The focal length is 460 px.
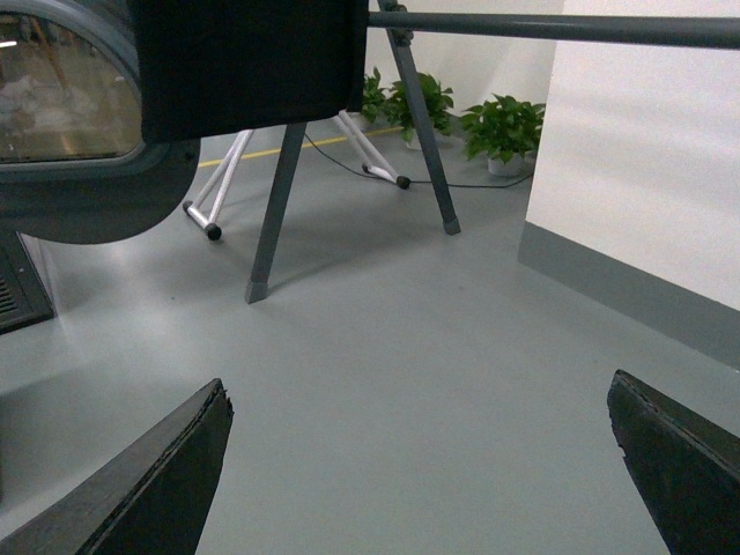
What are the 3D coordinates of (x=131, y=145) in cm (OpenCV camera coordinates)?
(-39.6, -22.9, 75.7)

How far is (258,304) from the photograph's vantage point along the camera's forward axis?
1118 mm

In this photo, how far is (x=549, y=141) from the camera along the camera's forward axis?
1048mm

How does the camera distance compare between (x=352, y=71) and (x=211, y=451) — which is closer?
(x=211, y=451)

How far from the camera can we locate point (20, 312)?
40.95 inches

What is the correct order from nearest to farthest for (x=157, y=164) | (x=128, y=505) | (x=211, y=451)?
(x=128, y=505) → (x=211, y=451) → (x=157, y=164)

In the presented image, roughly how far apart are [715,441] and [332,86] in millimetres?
845

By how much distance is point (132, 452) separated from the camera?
0.249 feet

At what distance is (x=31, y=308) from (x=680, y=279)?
1394 millimetres

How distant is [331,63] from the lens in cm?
80.2

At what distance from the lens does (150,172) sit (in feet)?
2.444

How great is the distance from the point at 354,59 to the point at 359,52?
0.047ft

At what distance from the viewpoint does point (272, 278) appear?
4.011 feet

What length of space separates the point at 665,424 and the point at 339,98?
848 mm

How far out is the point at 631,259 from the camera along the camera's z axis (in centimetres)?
96.2

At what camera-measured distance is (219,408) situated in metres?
0.093

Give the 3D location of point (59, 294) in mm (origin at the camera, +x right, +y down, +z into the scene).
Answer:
(-780, 28, 1145)

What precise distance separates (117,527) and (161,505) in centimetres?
1.0

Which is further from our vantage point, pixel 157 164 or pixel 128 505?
pixel 157 164

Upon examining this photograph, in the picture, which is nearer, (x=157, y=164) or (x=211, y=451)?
(x=211, y=451)

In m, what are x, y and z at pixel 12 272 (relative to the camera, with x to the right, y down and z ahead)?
(-0.792, -0.024, 1.008)

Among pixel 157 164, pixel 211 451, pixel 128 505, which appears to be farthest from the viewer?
pixel 157 164
